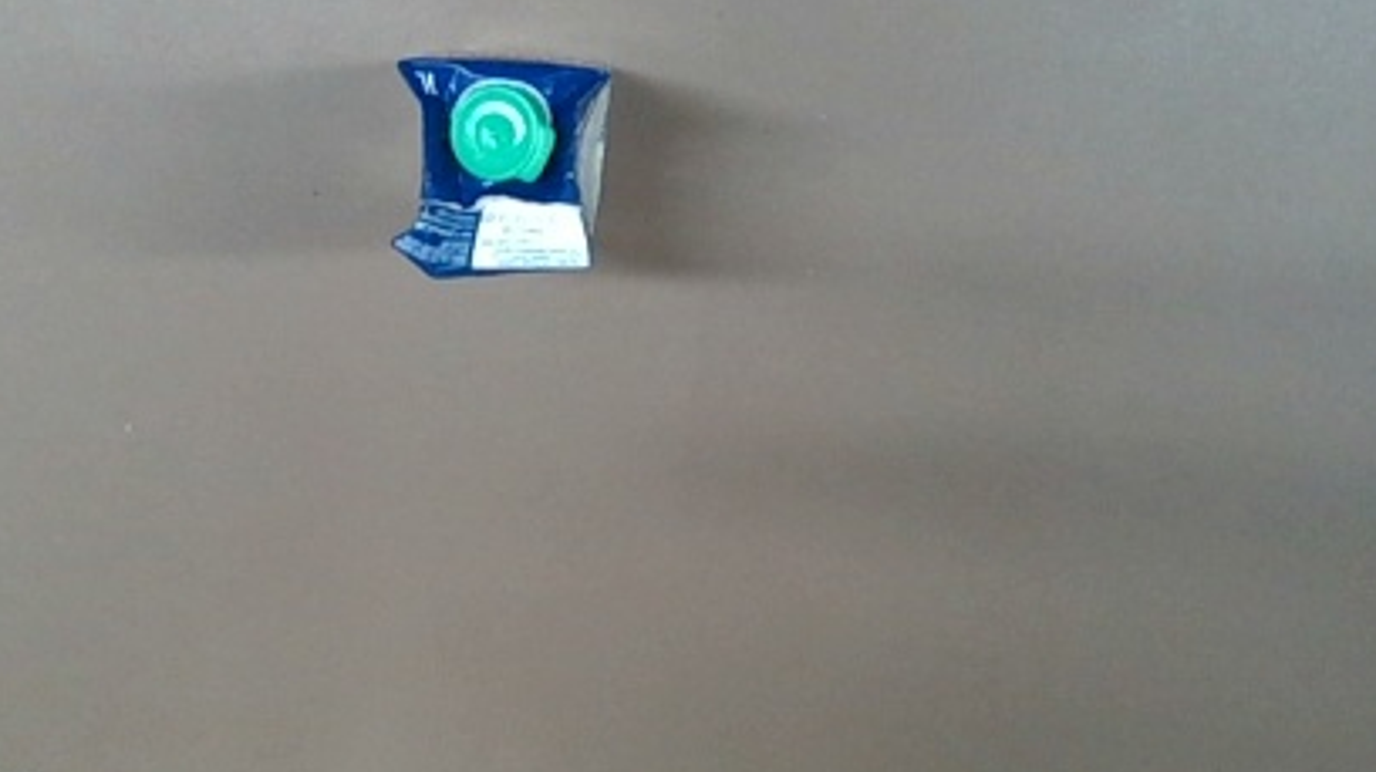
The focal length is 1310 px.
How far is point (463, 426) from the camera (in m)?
0.658
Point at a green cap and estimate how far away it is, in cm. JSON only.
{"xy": [497, 119], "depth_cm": 42.2}
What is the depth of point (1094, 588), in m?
0.660
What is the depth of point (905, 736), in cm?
68.5
